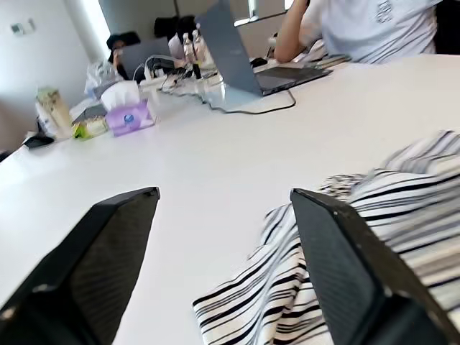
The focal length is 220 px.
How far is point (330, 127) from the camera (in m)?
0.36
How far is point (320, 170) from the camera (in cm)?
28.0
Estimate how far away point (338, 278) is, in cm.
6.2
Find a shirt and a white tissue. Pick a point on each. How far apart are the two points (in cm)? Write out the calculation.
Shirt: pixel (376, 31), depth ≈ 73.5 cm
White tissue: pixel (123, 93), depth ≈ 60.2 cm
Difference in the image plane ≈ 83.3 cm
Depth difference = 73.5 - 60.2 = 13.3 cm
Total distance = sqrt(difference in the image plane^2 + depth difference^2) = sqrt(83.3^2 + 13.3^2) = 84.4 cm
